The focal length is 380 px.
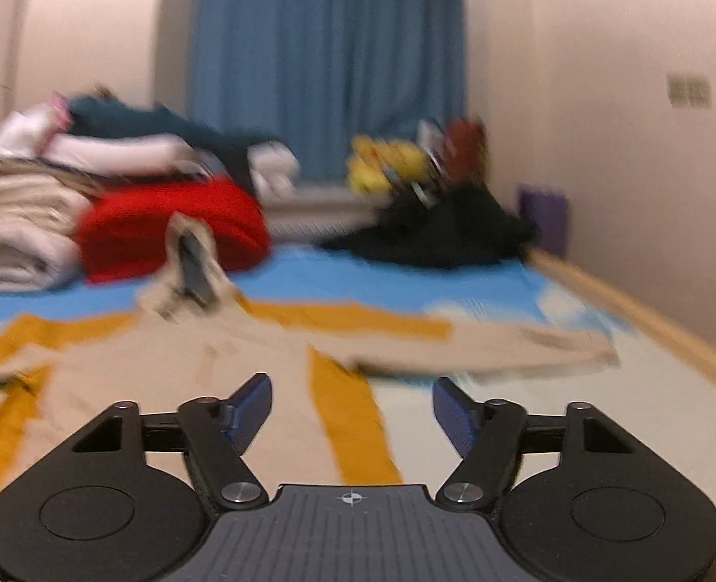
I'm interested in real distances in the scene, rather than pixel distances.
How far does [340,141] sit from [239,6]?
1086mm

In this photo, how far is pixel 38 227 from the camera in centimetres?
84.3

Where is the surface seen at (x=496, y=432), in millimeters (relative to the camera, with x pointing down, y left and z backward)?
(31, -31, -76)

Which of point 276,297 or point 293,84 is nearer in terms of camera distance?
point 276,297

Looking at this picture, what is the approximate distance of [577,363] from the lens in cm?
60.6

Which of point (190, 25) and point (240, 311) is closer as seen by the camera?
point (240, 311)

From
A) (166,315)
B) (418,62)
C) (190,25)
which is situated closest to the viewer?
(166,315)

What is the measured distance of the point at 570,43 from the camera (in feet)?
3.835

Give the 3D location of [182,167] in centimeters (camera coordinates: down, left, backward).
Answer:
(-37.6, 53.1, -102.1)

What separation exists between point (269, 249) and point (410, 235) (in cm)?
44.7

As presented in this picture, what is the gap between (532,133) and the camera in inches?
61.66

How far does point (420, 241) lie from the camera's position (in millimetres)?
1161

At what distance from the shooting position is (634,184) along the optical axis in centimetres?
103.5

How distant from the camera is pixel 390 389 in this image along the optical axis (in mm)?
564

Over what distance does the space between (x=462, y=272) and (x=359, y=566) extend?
110.4cm

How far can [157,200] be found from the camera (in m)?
0.928

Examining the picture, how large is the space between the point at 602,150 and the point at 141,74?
1.877 meters
